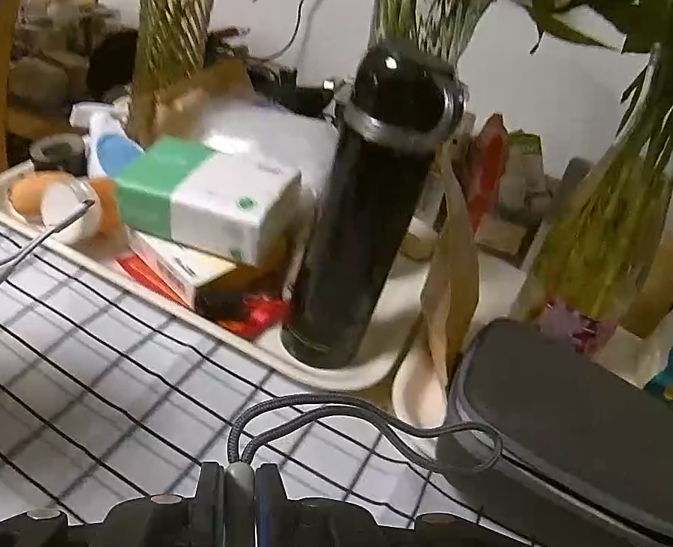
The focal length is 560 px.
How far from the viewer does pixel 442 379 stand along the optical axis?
0.409 meters

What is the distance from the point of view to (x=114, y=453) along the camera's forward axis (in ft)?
1.064

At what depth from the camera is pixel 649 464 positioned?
13.00 inches

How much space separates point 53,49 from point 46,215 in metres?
0.769

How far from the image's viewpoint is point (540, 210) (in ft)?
2.604

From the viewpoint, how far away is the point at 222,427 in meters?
0.368

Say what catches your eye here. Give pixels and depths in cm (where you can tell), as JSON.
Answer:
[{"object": "grey cable", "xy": [366, 413]}, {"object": "tray", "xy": [318, 379], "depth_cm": 41.3}, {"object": "tissue box", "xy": [210, 196], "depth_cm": 43.0}, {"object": "checked cloth", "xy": [7, 390], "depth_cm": 33.6}, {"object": "grey case", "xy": [576, 459], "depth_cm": 31.8}, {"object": "flask", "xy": [360, 218], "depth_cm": 36.8}]

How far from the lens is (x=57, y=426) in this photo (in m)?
0.328

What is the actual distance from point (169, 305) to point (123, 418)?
10.7cm

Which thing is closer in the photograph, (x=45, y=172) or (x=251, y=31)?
(x=45, y=172)

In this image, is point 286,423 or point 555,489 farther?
point 286,423

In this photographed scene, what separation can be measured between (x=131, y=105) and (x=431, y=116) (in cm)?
41.5

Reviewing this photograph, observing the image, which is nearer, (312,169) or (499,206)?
(312,169)

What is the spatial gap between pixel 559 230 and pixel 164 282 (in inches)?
14.08

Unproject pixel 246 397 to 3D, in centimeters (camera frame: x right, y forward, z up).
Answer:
(-6.4, 39.4, -8.9)

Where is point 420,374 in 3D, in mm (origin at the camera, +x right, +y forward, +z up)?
(69, 446, -80)

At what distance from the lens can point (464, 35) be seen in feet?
1.408

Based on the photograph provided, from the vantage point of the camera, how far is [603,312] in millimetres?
480
